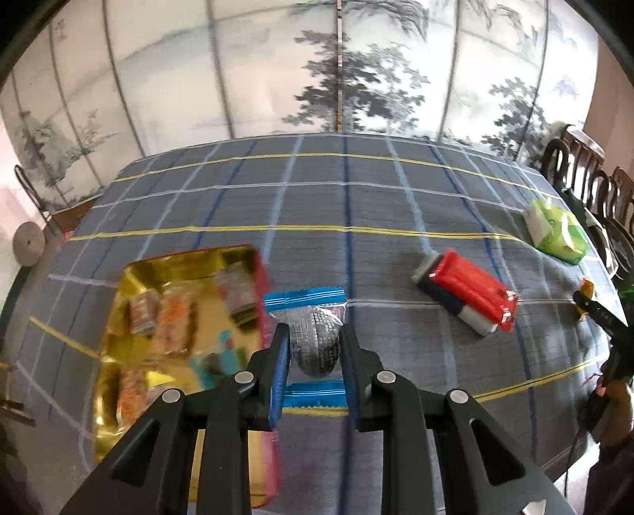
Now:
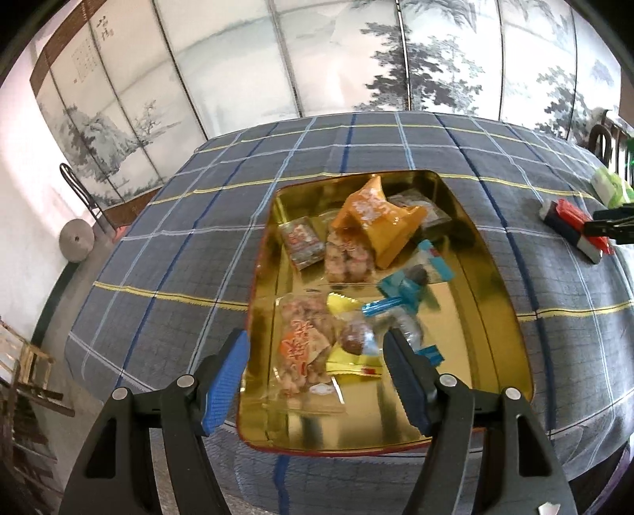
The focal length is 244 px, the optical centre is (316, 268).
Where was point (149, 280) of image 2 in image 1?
[63, 325]
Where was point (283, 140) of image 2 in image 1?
[179, 175]
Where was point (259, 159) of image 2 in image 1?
[152, 200]
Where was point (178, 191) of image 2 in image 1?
[90, 230]
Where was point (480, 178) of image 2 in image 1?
[349, 229]
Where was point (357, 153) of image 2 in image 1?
[229, 199]
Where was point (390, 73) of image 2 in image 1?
[322, 84]
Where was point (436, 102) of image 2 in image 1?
[370, 113]
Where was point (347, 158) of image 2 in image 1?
[217, 206]
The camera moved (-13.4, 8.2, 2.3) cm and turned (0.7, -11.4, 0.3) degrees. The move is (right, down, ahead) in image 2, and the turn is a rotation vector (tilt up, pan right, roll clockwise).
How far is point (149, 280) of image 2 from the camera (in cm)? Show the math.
Match in image 1: (63, 325)
Lens distortion: too large to triangulate
Estimated depth ≈ 27.5 cm
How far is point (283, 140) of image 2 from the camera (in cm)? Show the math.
Match in image 1: (179, 175)
Lens distortion: too large to triangulate
Estimated depth ≈ 47.2 cm
